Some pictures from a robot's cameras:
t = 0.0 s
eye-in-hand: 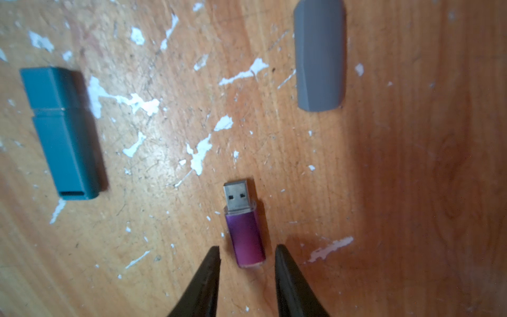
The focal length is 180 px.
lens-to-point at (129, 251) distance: 110 mm
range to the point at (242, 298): 119 mm
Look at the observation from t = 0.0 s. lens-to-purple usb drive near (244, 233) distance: 97 mm
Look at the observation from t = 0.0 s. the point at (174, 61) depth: 83 mm
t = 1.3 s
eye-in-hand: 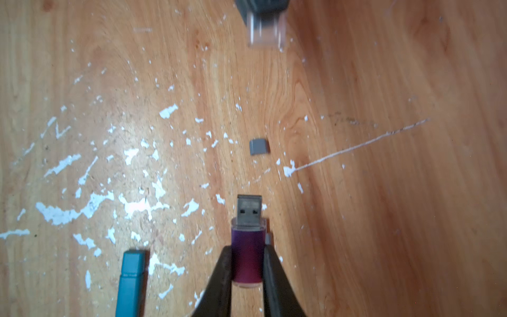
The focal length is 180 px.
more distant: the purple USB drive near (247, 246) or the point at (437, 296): the point at (437, 296)
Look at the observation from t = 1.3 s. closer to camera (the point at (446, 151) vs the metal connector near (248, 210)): the metal connector near (248, 210)
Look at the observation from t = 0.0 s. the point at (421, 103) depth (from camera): 87 mm
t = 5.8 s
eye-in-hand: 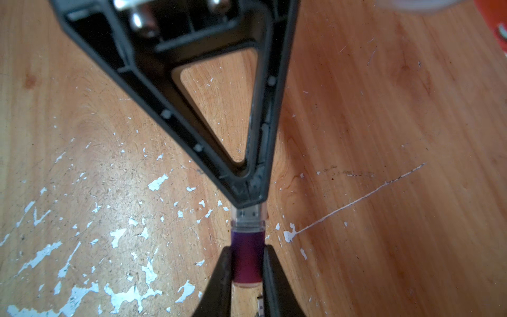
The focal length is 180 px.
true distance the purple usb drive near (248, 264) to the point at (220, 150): 57 mm
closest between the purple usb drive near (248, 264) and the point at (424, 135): the purple usb drive near (248, 264)
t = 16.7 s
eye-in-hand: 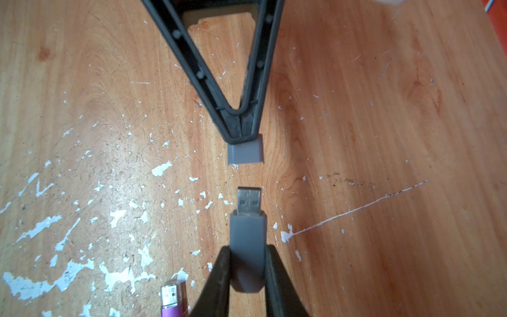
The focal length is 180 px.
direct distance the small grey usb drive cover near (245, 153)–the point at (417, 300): 243 mm
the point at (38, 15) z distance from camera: 204 mm
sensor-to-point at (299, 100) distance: 214 mm
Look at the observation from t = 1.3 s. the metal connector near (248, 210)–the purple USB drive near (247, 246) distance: 17 mm
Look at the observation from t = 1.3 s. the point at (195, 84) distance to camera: 199 mm
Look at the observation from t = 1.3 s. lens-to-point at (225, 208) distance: 184 mm
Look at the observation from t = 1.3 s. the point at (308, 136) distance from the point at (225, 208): 117 mm
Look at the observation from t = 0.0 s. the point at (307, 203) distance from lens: 101 mm
